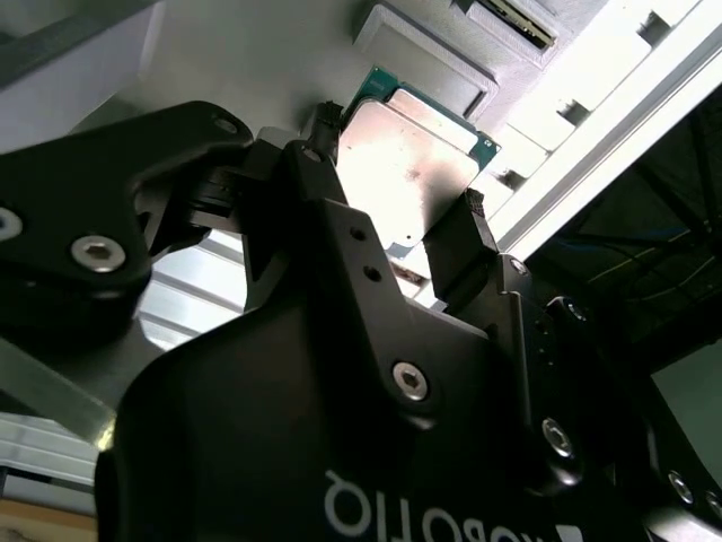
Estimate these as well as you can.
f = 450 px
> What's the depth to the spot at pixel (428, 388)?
72 mm
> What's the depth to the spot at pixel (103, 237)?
69 mm
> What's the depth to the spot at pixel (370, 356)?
71 mm
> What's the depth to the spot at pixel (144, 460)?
56 mm
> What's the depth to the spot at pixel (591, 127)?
205 mm
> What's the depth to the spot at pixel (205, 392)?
64 mm
